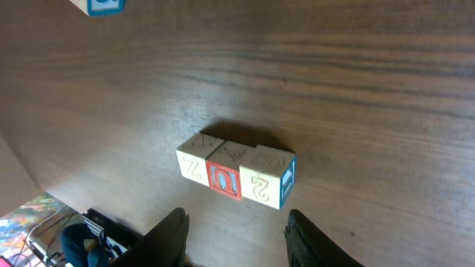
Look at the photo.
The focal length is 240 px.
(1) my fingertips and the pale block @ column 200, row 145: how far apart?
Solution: ~10.9 centimeters.
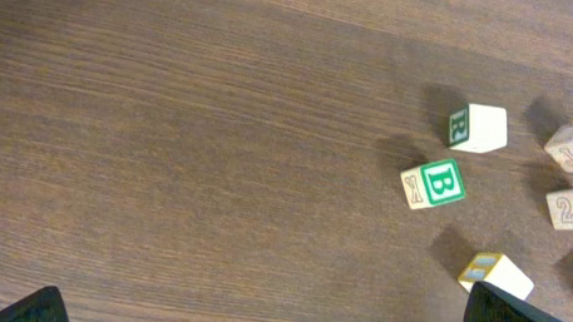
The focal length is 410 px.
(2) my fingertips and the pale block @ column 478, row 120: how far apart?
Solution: ~27.4 centimeters.
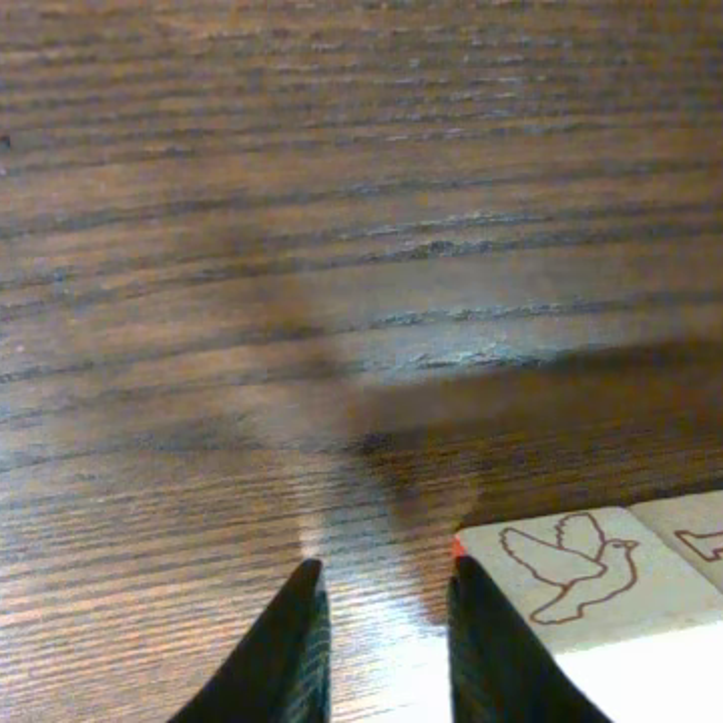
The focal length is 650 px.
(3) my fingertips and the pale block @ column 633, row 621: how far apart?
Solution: ~3.4 centimeters.
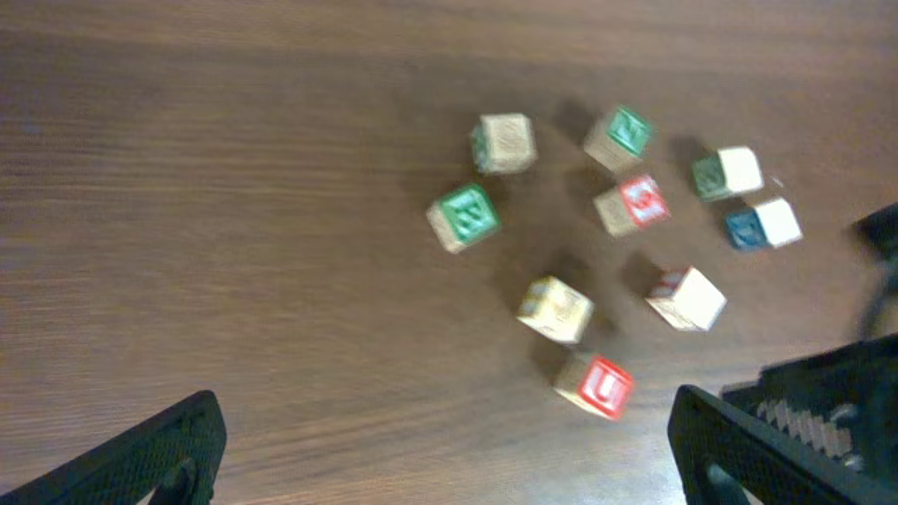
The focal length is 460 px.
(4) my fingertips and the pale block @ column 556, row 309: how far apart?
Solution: ~20.5 centimeters.
